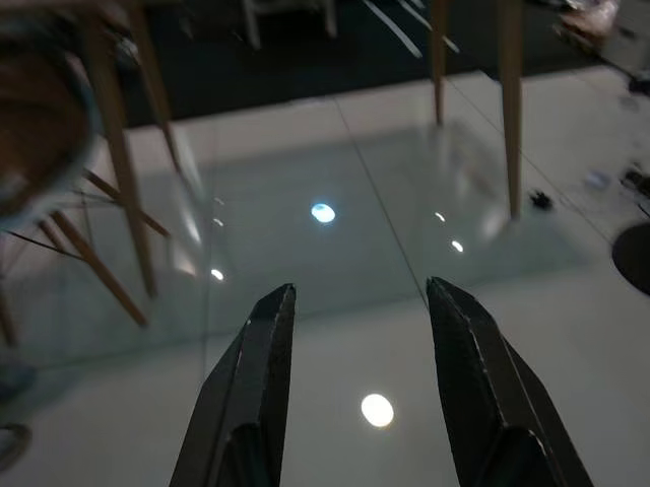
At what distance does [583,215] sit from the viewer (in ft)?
3.952

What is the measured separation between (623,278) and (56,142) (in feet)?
4.365

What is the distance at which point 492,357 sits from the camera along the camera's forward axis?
7.7 cm

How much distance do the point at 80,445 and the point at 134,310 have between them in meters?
0.310

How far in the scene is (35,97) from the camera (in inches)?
31.96

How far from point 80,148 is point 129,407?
1.850 ft

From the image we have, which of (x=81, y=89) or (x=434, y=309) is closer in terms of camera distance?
(x=434, y=309)

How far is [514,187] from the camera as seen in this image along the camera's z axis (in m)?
1.169

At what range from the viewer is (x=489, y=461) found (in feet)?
0.233

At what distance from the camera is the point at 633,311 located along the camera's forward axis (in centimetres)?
95.9

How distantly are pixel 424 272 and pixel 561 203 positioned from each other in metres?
0.514

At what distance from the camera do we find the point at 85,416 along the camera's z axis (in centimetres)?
88.5

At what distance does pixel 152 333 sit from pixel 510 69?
106.8 centimetres

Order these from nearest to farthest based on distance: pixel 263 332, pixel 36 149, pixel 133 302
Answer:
pixel 263 332 → pixel 36 149 → pixel 133 302

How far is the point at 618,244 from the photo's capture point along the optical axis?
110.1 centimetres

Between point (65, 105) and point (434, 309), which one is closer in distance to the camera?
point (434, 309)

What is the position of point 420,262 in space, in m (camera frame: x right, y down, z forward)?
(0.251, 0.049, 1.125)

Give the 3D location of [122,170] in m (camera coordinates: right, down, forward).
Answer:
(-0.471, -0.168, 0.944)

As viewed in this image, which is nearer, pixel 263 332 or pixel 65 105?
pixel 263 332

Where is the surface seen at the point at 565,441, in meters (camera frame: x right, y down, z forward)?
(0.038, 0.032, 0.067)

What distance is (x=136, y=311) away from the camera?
1038 mm

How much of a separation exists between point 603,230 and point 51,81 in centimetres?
139.9

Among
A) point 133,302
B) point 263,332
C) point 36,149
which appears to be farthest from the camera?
point 133,302
